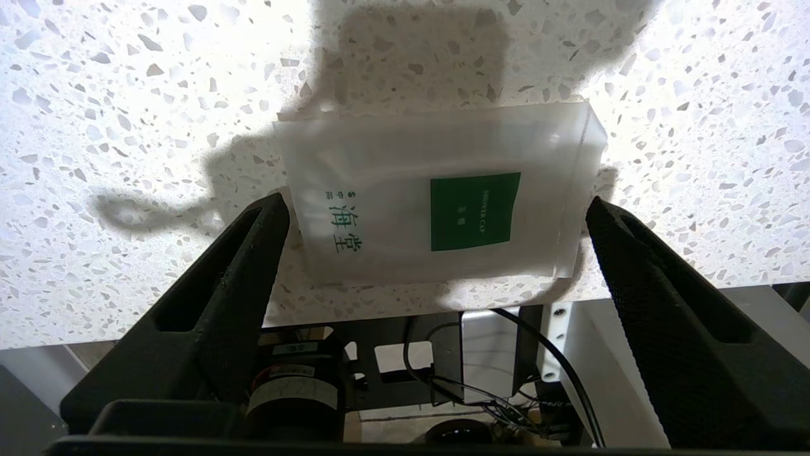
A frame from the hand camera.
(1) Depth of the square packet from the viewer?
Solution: 5.2 in.
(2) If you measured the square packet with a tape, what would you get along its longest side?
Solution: 3.8 in.
